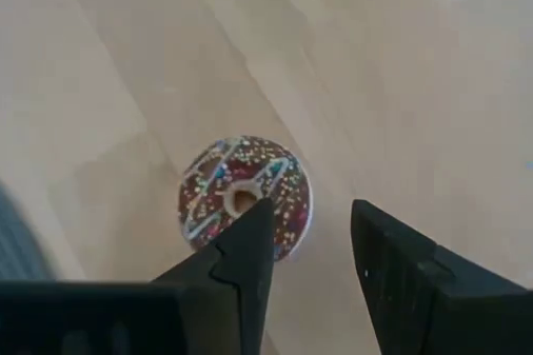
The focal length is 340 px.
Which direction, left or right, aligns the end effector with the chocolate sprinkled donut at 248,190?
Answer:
left
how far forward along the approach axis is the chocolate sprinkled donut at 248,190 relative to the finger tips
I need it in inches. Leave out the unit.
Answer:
0.6
